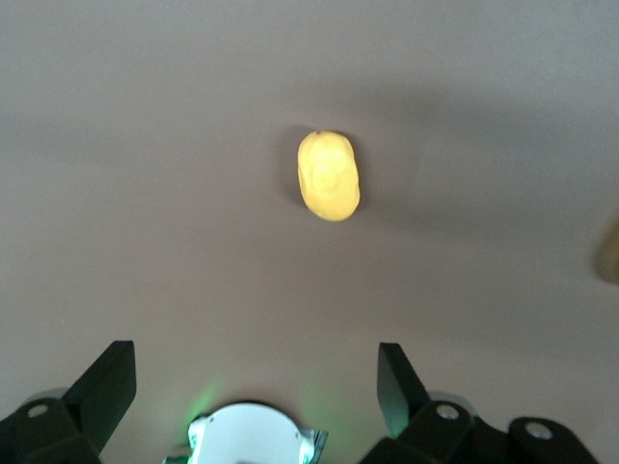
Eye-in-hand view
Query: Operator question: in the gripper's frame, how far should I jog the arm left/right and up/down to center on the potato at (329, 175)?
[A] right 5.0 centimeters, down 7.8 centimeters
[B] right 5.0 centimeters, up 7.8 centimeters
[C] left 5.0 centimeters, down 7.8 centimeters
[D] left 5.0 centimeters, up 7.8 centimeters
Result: [B]
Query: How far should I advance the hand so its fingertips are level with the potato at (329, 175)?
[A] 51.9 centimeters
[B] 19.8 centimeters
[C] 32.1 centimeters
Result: [B]
